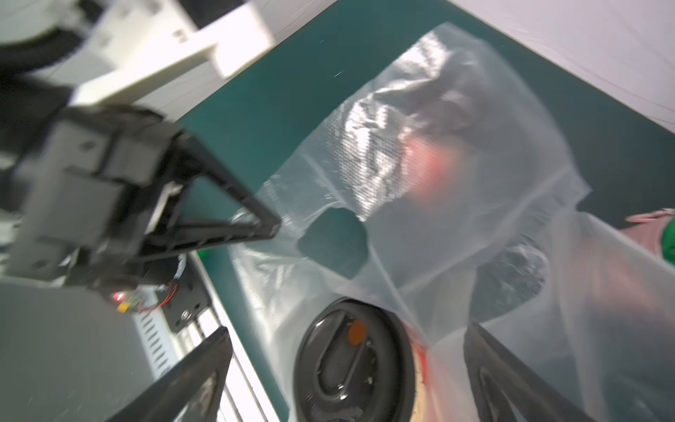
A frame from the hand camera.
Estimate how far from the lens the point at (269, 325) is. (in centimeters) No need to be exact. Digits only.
36
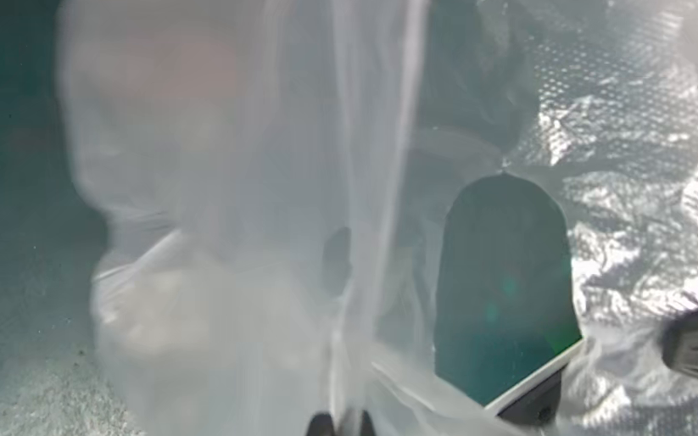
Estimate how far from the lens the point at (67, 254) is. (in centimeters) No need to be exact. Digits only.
30
